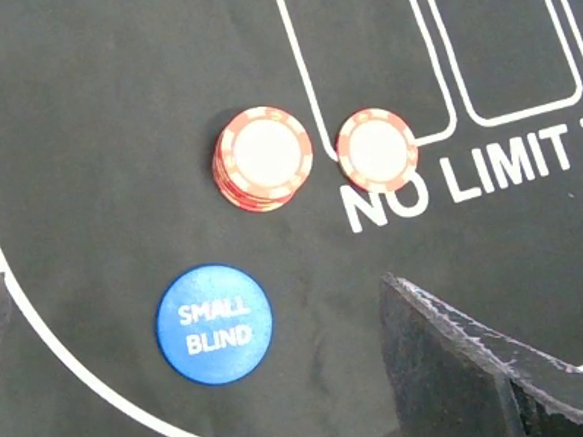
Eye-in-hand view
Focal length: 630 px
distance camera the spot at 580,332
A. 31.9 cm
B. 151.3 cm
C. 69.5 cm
A
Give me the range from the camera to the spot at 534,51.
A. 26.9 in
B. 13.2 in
B
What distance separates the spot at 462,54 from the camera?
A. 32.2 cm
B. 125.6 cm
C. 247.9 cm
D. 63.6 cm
A
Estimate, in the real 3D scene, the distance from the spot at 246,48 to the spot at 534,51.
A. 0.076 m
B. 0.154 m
B
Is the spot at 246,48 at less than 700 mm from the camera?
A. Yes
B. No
A
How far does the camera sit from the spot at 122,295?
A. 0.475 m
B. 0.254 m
B
